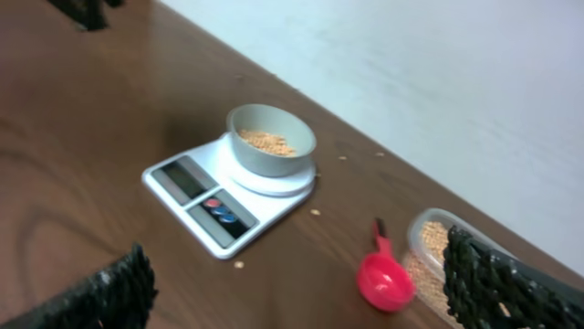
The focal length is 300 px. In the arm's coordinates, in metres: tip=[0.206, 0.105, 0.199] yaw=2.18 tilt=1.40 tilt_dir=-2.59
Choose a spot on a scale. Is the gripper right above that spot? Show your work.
Scale: pixel (210, 198)
Where the gripper would land: below the picture
Offset right in the picture ≈ -0.042 m
Offset up in the picture ≈ 0.211 m
Picture right, in the arm's axes = (cos(yaw), sin(yaw)) = (cos(2.18), sin(2.18)) = (-0.572, 0.820)
Picture up, in the arm's axes = (-sin(yaw), cos(yaw)) = (-0.820, -0.572)
Move = offset right × picture right + offset up × picture up = -0.042 × (-0.572, 0.820) + 0.211 × (-0.820, -0.572) = (-0.149, -0.155) m
Target = tip + move = (0.206, 0.105) + (-0.149, -0.155) = (0.057, -0.050) m
Length of the move = √((-0.149)² + (-0.155)²) = 0.215 m
Lined up (within 0.02 m)? 0.215 ≥ 0.02, so no
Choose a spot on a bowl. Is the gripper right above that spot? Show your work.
Bowl: pixel (270, 138)
Where the gripper would land: below the picture
Offset right in the picture ≈ 0.016 m
Offset up in the picture ≈ 0.327 m
Picture right, in the arm's axes = (cos(yaw), sin(yaw)) = (cos(2.18), sin(2.18)) = (-0.572, 0.820)
Picture up, in the arm's axes = (-sin(yaw), cos(yaw)) = (-0.820, -0.572)
Move = offset right × picture right + offset up × picture up = 0.016 × (-0.572, 0.820) + 0.327 × (-0.820, -0.572) = (-0.277, -0.174) m
Target = tip + move = (0.206, 0.105) + (-0.277, -0.174) = (-0.071, -0.069) m
Length of the move = √((-0.277)² + (-0.174)²) = 0.327 m
Lined up (within 0.02 m)? 0.327 ≥ 0.02, so no
